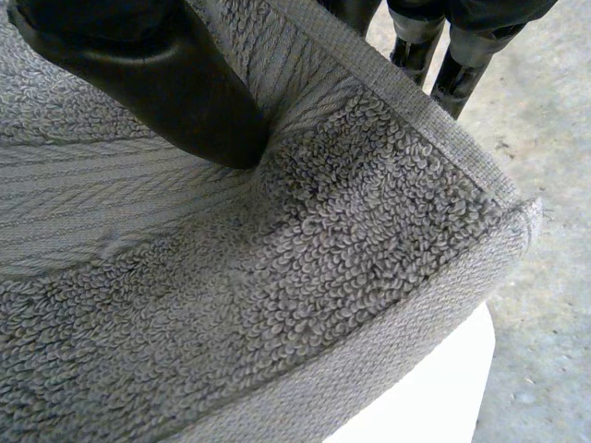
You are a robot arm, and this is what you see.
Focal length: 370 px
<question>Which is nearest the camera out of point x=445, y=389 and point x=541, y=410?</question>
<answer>Point x=445, y=389.</answer>
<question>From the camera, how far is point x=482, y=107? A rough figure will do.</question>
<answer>About 482 mm.</answer>
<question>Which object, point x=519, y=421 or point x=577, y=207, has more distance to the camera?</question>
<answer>Point x=519, y=421.</answer>
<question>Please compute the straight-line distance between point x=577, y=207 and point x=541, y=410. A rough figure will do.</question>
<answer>About 293 mm.</answer>
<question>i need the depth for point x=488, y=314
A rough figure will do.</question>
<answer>About 522 mm.</answer>
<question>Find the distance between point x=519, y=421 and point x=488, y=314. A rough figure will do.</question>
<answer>About 167 mm.</answer>
